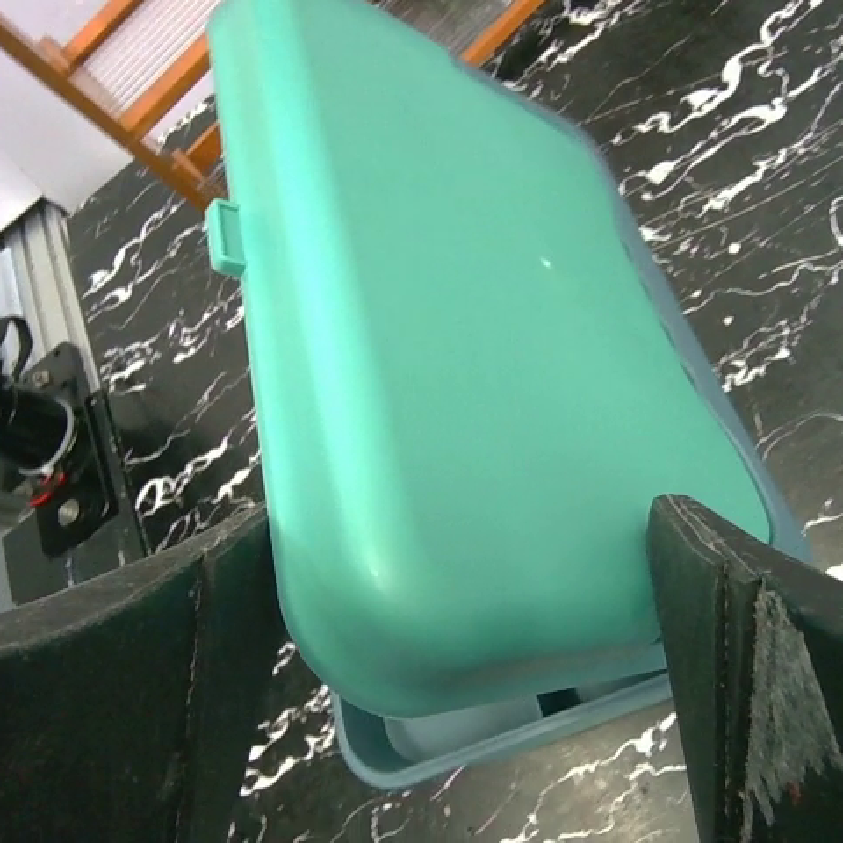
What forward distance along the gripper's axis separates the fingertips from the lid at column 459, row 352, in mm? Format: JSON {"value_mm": 22}
